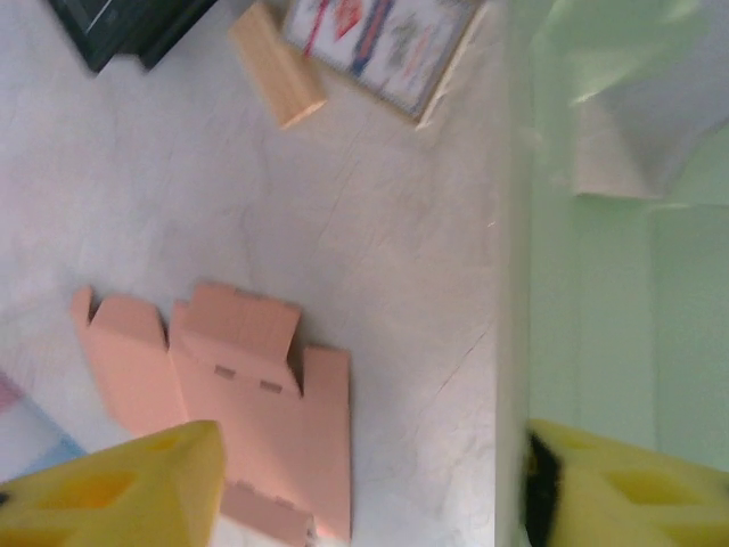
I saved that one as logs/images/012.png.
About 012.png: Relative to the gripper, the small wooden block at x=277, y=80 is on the left.
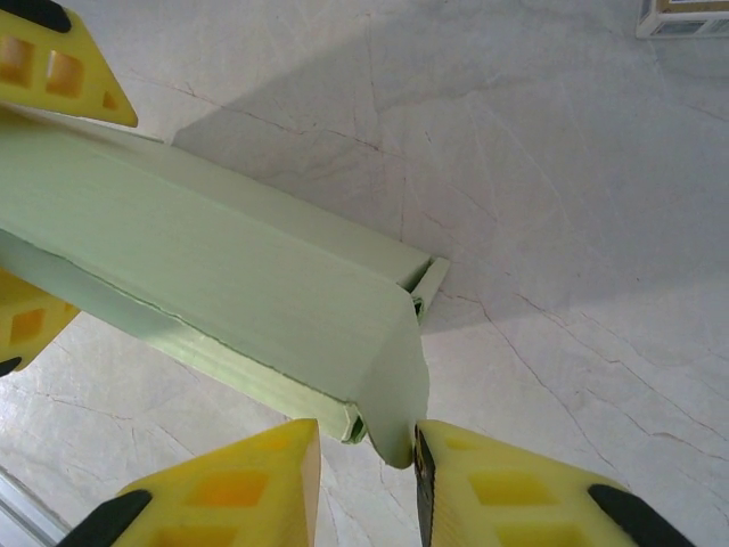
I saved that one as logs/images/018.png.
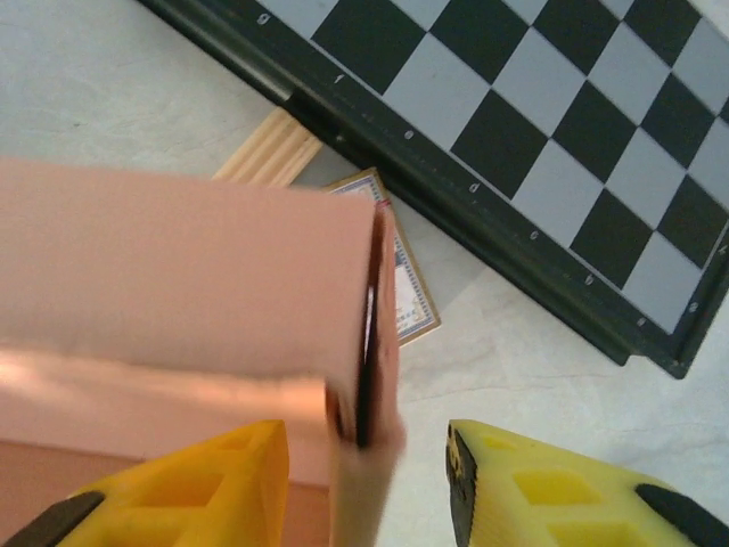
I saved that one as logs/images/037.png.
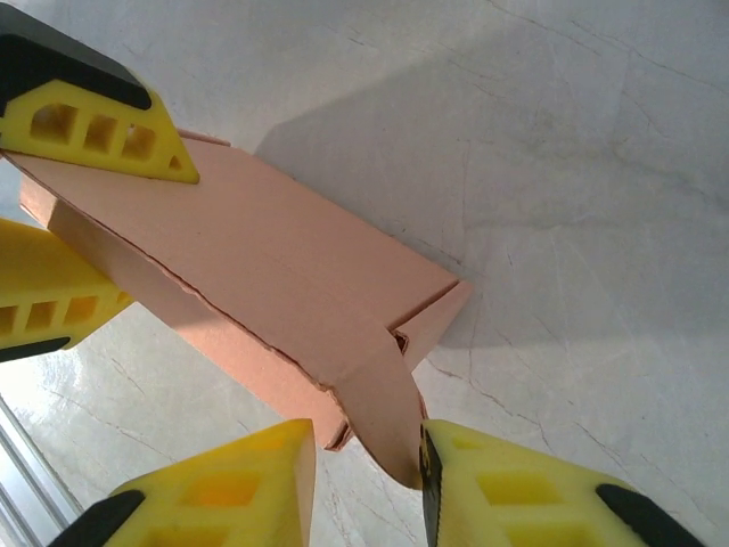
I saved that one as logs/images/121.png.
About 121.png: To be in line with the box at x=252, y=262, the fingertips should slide 1.2 in left.
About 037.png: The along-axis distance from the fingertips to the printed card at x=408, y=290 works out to 5.2 in.
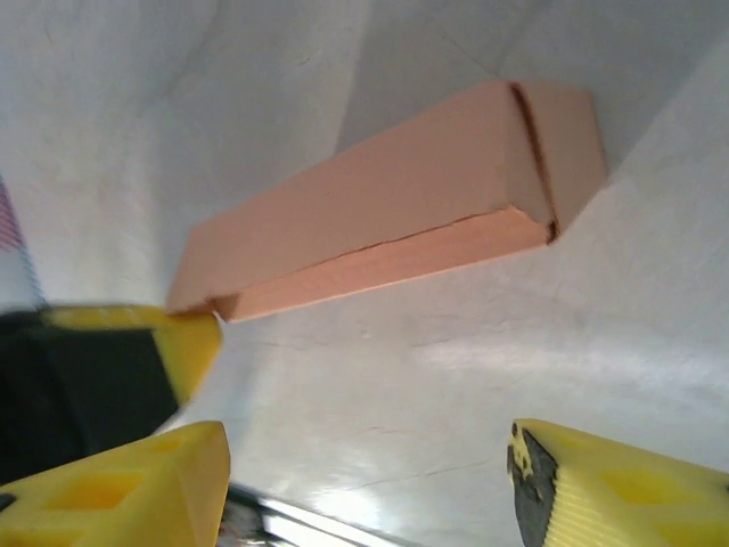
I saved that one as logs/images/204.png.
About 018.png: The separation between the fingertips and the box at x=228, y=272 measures 1.8 in.
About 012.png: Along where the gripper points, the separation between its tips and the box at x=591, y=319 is 5.1 in.
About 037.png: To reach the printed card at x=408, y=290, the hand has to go right.
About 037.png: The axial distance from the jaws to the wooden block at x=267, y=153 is 5.9 in.
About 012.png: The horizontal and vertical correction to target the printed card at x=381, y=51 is 0.3 in right and 2.9 in up.
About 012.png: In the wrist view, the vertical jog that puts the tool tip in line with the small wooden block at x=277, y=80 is 2.4 in up.
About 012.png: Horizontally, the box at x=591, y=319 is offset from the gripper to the right.
